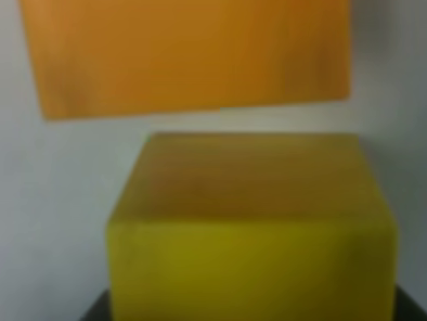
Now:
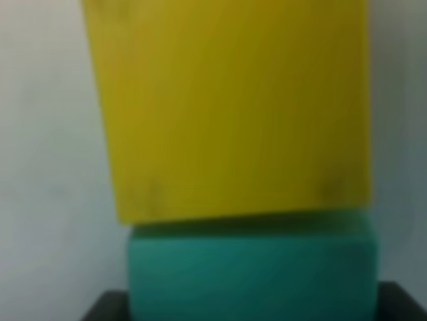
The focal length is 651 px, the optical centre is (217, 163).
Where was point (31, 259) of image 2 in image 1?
[6, 292]
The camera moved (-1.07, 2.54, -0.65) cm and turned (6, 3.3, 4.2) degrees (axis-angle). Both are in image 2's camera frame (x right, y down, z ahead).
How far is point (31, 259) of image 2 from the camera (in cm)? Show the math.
Same point in image 1: (6, 292)
Lens distortion: small
Corrected for the turn = (6, 292) rotated by (-6, -3.3, -4.2) degrees = (-30, 386)
Parallax in y = 386 - 259 = 127 px
Pixels from centre = 386 - 163 = 223 px
Depth = (focal length · move down - pixels from centre · move ahead) / parallax = (651 · 2.54 - 223 · (-0.65)) / 127 = (1653.54 - (-144.95)) / 127 = 1798.49 / 127 = 14.2 cm
